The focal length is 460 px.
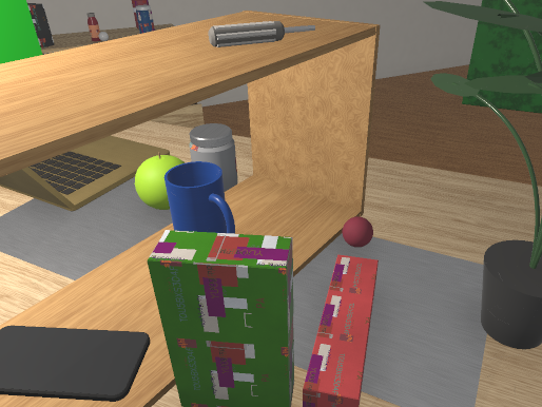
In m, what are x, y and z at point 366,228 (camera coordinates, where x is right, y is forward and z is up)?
(0.120, 0.567, -0.031)

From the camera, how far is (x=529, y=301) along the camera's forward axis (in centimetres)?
39.2

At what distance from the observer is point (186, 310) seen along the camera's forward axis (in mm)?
334

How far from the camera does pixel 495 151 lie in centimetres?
238.4

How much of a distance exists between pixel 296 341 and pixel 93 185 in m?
0.449

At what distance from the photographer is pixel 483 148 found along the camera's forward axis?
7.947 feet

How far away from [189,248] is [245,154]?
0.537 m

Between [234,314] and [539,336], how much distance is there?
0.302 meters

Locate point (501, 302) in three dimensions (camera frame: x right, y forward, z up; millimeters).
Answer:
(216, 415, -92)

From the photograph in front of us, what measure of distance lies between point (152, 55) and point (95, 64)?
0.052 metres

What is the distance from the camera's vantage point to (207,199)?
0.535m

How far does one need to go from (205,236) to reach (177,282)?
38mm

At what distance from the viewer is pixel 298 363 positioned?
0.433 meters

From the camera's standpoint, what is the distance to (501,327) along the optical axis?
43.1 centimetres

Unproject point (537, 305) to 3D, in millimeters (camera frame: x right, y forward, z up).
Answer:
(236, 392, -90)

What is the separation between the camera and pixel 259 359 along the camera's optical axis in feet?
1.149

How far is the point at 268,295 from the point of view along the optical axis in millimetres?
314
